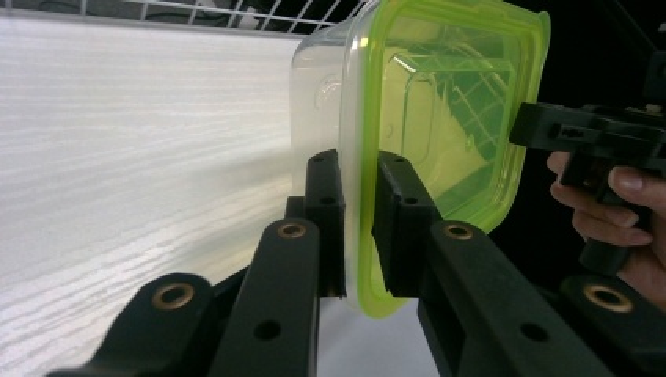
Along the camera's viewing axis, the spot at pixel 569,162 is 24.4 cm out.
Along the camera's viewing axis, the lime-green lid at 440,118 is 20.1 cm out.
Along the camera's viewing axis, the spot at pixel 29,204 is 25.7 cm out.
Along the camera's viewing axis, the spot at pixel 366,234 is 11.4 cm out.
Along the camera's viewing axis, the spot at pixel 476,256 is 6.7 cm out.
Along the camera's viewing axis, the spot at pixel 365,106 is 10.2 cm out.
